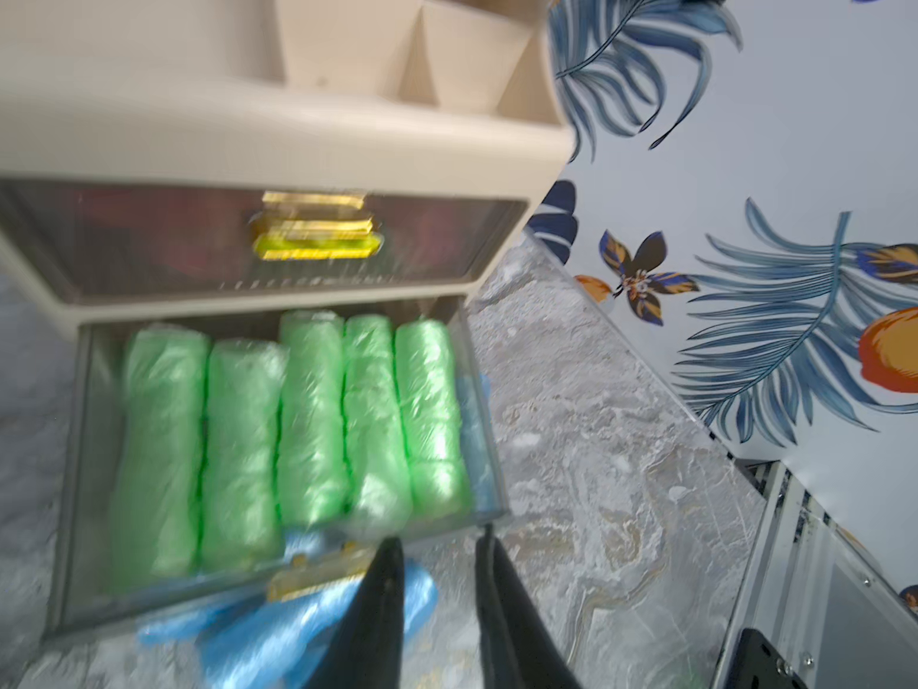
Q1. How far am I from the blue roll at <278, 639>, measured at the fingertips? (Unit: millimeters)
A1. 198 mm

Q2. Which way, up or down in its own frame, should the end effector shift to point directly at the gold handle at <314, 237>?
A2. Up

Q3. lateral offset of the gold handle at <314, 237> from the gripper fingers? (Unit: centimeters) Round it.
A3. Left 5 cm

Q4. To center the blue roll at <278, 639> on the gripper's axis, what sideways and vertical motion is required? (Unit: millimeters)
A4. Left 95 mm, down 160 mm

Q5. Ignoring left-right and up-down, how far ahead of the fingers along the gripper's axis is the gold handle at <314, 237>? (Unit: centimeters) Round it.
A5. 9 cm

